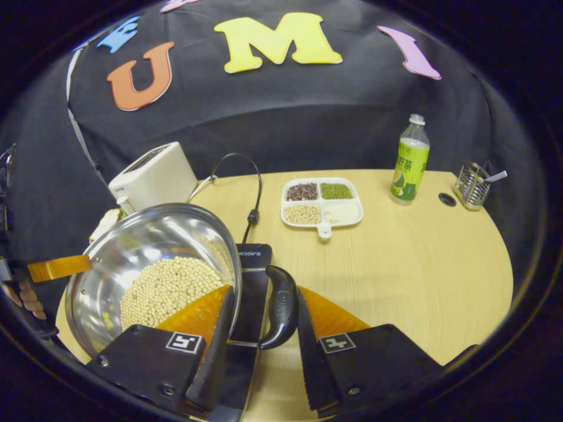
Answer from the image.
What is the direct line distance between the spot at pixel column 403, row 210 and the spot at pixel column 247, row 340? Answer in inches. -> 14.9
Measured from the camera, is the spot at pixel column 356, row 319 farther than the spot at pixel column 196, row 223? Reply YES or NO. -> NO.
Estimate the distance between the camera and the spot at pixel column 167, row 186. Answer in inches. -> 14.2
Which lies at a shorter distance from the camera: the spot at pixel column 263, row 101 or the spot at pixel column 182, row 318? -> spot at pixel column 182, row 318
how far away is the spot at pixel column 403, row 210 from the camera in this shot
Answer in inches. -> 13.3
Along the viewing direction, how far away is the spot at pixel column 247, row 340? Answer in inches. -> 5.5
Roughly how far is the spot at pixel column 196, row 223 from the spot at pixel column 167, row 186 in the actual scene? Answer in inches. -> 9.3
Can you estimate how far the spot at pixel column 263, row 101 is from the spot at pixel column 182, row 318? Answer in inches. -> 23.5
